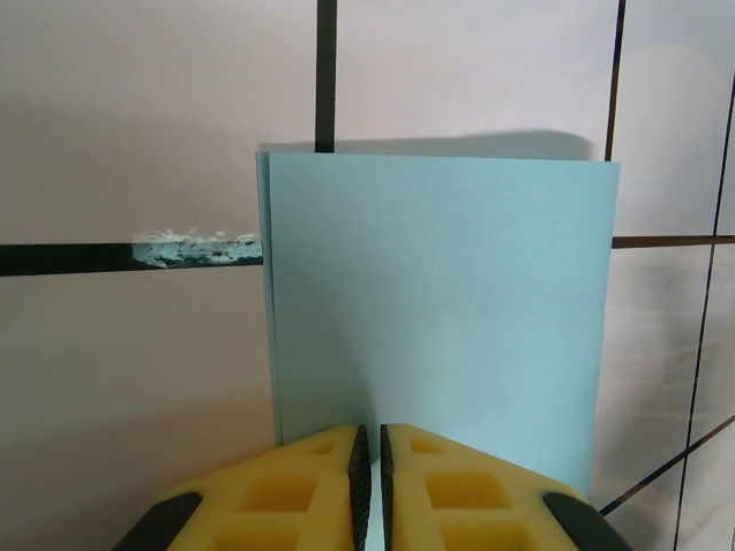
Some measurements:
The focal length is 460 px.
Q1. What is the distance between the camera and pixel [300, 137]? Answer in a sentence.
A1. I'd say 3.1 inches.

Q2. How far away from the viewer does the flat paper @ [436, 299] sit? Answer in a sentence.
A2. It's about 3.9 inches away.

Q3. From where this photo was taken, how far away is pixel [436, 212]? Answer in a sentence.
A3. The camera is 3.8 inches from pixel [436, 212].

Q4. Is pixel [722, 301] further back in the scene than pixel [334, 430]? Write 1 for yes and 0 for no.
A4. 1

